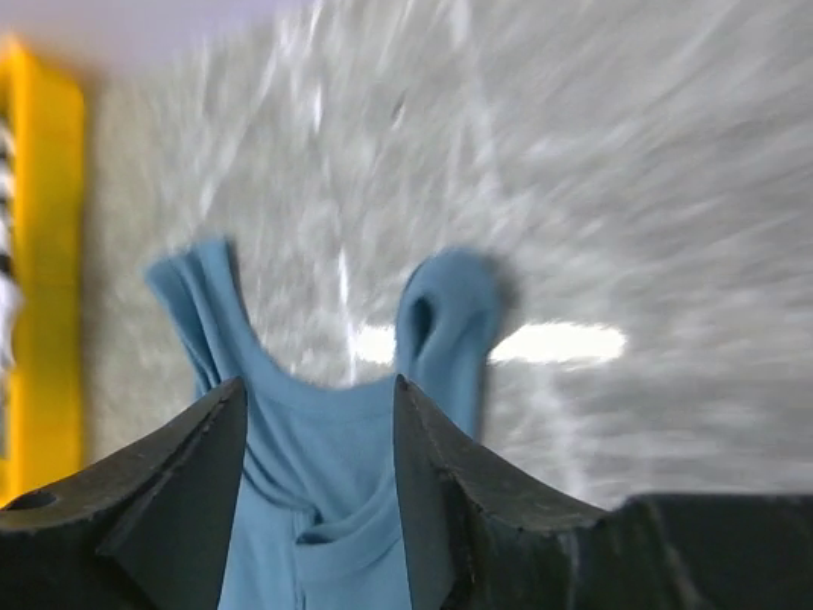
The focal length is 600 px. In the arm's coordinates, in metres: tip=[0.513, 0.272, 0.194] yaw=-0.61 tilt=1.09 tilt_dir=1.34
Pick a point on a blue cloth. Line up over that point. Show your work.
Blue cloth: at (315, 606)
Where the gripper would land: (540, 385)
Error right in the image ≈ -0.138 m
Error up in the image ≈ -0.133 m
Image right, in the arm's axes = (cos(yaw), sin(yaw)) = (cos(-0.61), sin(-0.61)) = (0.820, -0.573)
Image up, in the arm's axes = (-sin(yaw), cos(yaw)) = (0.573, 0.820)
Move = error right × image right + error up × image up = -0.138 × (0.820, -0.573) + (-0.133) × (0.573, 0.820) = (-0.189, -0.030) m
New position = tip + move = (0.513, 0.272) + (-0.189, -0.030) = (0.324, 0.242) m
Length of the move = √((-0.189)² + (-0.030)²) = 0.191 m
Lined up before the move (within 0.02 m)? 0.191 ≥ 0.02, so no
